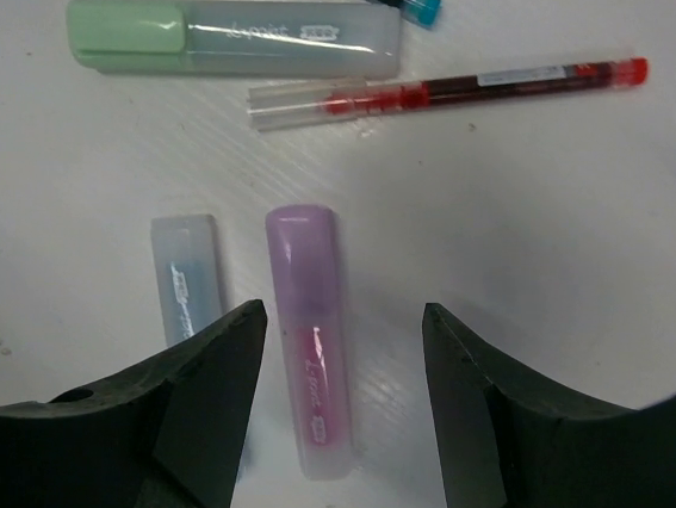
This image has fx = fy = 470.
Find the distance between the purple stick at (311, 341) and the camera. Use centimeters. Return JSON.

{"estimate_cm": 19.4}

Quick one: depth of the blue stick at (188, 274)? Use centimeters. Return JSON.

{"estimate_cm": 19.6}

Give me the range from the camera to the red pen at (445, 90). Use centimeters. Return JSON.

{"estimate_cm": 16.6}

